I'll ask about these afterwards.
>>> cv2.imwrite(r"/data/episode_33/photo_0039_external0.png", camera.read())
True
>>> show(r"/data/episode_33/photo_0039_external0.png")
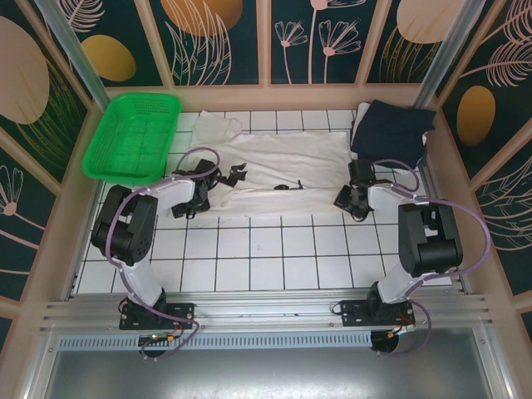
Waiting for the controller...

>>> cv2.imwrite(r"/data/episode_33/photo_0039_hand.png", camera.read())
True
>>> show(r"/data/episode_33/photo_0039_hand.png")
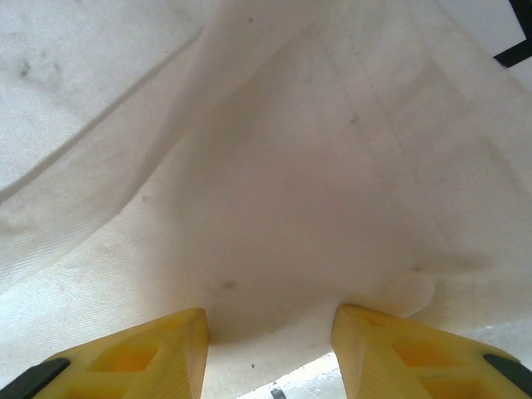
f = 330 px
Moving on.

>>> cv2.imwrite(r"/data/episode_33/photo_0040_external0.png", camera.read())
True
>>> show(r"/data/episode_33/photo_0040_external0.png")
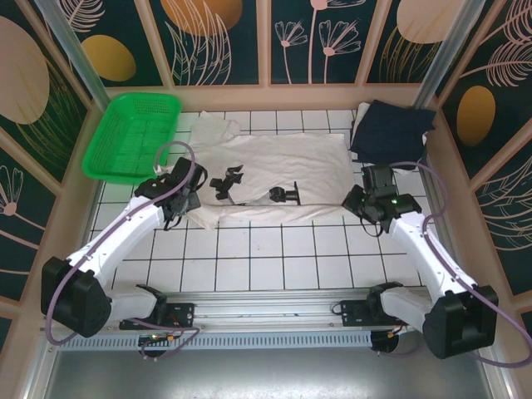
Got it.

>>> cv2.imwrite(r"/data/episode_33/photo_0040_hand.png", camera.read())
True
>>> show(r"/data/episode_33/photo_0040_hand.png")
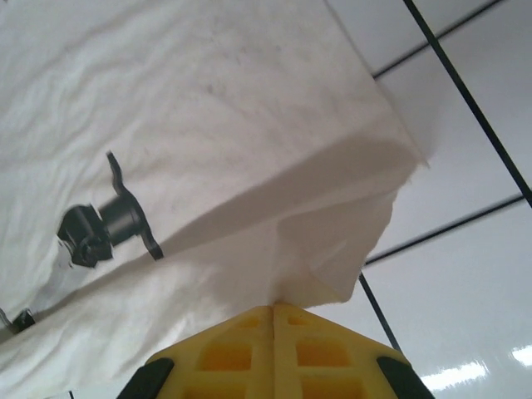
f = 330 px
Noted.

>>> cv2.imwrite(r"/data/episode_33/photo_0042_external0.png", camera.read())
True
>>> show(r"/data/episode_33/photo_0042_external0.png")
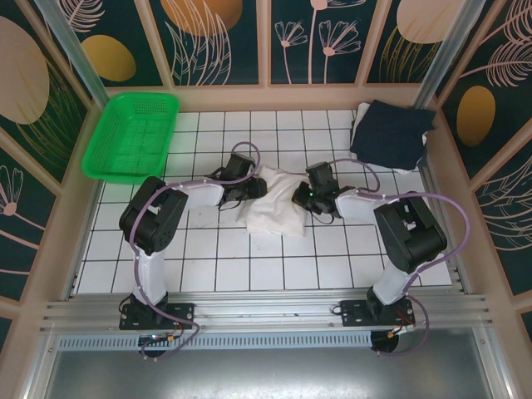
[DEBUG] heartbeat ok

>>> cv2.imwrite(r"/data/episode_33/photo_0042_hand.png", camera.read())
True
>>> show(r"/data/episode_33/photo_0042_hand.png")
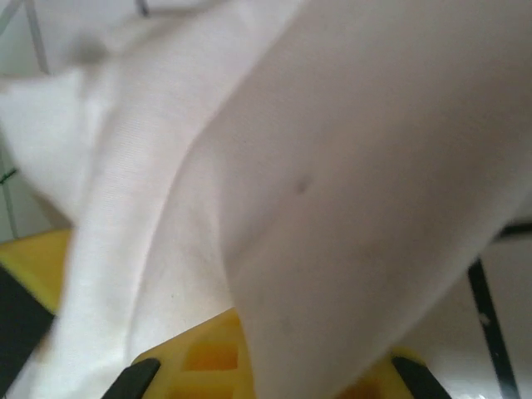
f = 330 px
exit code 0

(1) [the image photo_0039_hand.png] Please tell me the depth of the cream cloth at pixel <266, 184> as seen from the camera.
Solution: 9.2 centimeters
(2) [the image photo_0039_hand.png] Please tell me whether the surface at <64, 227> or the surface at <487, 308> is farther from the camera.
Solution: the surface at <64, 227>
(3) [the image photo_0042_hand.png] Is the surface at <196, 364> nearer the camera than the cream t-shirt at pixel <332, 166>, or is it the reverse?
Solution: the surface at <196, 364>
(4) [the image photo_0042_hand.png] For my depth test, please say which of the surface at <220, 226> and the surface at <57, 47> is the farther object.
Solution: the surface at <57, 47>
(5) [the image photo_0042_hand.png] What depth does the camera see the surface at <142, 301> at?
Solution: 13.1 centimeters
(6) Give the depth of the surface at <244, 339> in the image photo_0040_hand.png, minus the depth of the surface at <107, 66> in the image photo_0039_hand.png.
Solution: -2.5 centimeters
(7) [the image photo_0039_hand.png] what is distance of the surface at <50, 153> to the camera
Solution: 10.6 centimeters
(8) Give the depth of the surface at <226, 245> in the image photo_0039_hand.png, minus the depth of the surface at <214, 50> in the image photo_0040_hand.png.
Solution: -14.4 centimeters
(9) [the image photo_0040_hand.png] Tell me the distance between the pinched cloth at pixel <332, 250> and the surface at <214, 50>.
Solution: 16.7 centimeters
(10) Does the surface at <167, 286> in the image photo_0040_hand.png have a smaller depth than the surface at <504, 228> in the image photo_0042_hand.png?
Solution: no
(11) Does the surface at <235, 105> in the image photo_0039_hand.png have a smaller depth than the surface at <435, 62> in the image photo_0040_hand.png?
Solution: yes
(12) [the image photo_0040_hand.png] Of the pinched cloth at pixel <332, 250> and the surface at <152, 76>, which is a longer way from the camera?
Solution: the surface at <152, 76>
